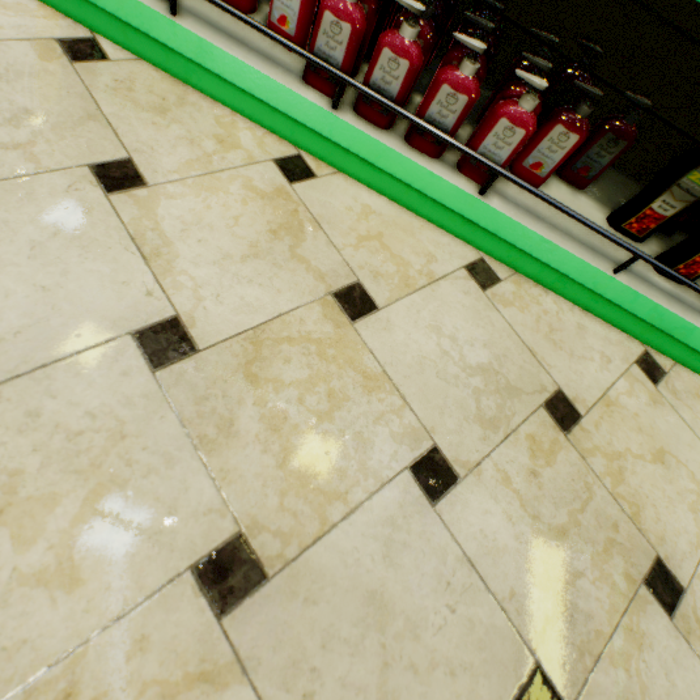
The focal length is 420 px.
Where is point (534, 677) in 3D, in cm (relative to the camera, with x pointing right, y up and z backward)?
(35, -62, -82)

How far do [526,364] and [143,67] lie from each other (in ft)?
4.40

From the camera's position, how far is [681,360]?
1.35m

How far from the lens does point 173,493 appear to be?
750 mm

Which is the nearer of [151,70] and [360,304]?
[360,304]

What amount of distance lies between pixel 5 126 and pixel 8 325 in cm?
50

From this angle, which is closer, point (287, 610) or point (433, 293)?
point (287, 610)

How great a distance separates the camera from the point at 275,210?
1.08 metres

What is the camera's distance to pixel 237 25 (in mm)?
1108

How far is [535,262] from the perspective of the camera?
124 centimetres

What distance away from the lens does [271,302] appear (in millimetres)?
965

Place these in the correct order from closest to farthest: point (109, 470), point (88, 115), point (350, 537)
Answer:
point (109, 470) < point (350, 537) < point (88, 115)

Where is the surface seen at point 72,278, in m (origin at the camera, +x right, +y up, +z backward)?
(-0.55, 0.15, -0.84)

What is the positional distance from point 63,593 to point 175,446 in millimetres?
251

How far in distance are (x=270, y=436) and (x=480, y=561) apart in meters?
0.50

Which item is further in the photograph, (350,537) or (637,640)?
(637,640)

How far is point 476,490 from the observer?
3.08 feet

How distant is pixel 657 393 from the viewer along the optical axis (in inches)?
49.9

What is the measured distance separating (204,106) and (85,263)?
0.60m

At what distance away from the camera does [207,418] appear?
0.82 meters

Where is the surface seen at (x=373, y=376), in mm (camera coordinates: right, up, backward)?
(56, -58, -973)

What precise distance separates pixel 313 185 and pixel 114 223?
1.69 feet

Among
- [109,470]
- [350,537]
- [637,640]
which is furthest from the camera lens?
[637,640]
